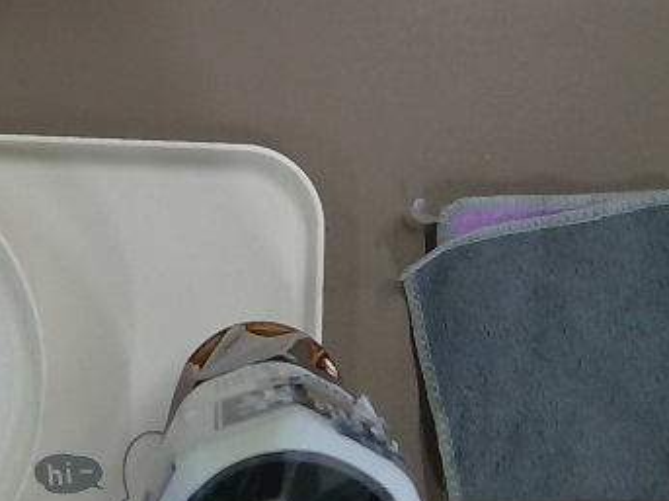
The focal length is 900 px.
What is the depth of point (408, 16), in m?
0.401
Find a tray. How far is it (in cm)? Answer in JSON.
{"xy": [149, 246], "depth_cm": 38.9}
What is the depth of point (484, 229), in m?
0.379
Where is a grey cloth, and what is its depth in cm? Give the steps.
Pixel: (570, 314)
Endpoints: (566, 198), (579, 500)
Size in the image = sqrt((579 - 566)^2 + (500 - 198)^2) = 302 px
Actual size ≈ 12.3 cm
Depth = focal length * actual size / size in the image = 900 * 12.3 / 302 = 36.7 cm
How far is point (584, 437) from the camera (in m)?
0.373
